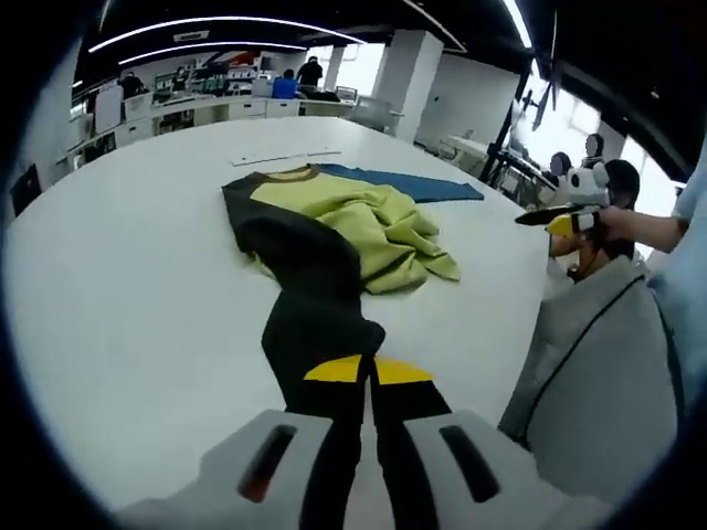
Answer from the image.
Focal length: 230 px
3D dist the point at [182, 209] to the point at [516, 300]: 504 mm
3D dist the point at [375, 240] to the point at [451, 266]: 111 mm
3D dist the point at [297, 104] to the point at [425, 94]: 2863 mm
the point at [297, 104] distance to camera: 2033 mm
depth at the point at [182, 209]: 264 mm
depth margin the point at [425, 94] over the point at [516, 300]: 3275 mm
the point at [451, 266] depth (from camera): 279 mm
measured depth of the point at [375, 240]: 236 mm
